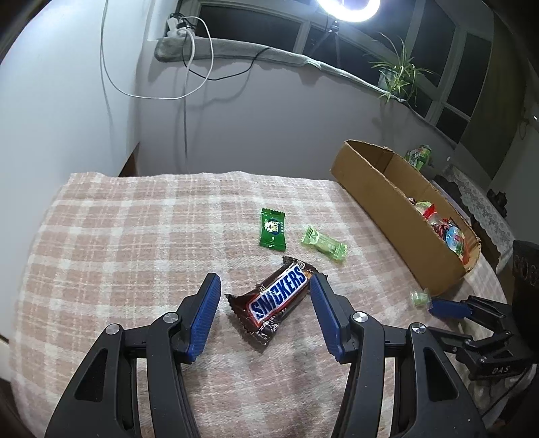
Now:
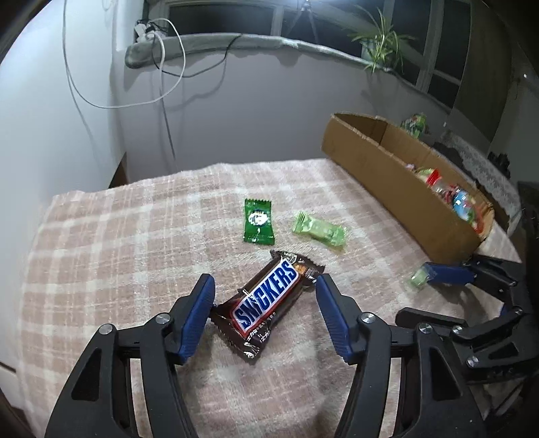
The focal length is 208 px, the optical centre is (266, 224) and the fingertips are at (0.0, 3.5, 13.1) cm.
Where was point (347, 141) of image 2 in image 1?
[355, 168]
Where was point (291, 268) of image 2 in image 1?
[301, 273]
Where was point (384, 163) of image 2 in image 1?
[387, 193]
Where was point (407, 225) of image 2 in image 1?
[400, 250]
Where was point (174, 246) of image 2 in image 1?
[195, 240]
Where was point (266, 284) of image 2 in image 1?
[281, 283]
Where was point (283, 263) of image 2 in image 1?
[295, 268]
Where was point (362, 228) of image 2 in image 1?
[360, 247]
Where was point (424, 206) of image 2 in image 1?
[418, 235]
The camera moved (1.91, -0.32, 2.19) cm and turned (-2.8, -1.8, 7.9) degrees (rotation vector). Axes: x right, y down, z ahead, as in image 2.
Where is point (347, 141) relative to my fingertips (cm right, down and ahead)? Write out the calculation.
Match in image 1: (355, 168)
Lens distortion: too large to triangulate
Estimated depth ~ 23.2 cm
Right of the camera ~ 10.1 cm
Down from the camera ~ -10.4 cm
From the fingertips = (right, down, depth) - fingertips = (10.1, -10.4, 23.2) - (0.0, 3.5, 13.1) = (10.1, -13.9, 10.1) cm
Is that point where the fingertips would close? no
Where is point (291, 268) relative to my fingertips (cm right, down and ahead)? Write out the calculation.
Match in image 1: (301, 273)
Lens distortion: small
Without the rotation = (301, 273) rotated by (2.8, 1.8, -7.9) degrees = (313, 257)
Parallax in x = 313 - 291 = 22 px
Pixels from centre = 313 - 266 = 47 px
Depth = (focal length * move right - pixels from centre * move ahead) / parallax = (208 * 1.91 - 47 * 2.19) / 22 = (397.28 - 102.93) / 22 = 294.35 / 22 = 13.4 cm
Right of the camera = (x - centre x) * depth / focal length = (291 - 266) * 13.4 / 208 = 1.6 cm
Down from the camera = (y - centre y) * depth / focal length = (268 - 224) * 13.4 / 208 = 2.8 cm
From the fingertips = (right, down, depth) - fingertips = (1.6, 2.8, 13.4) - (0.0, 3.5, 13.1) = (1.6, -0.7, 0.3) cm
Is that point where the fingertips would close? yes
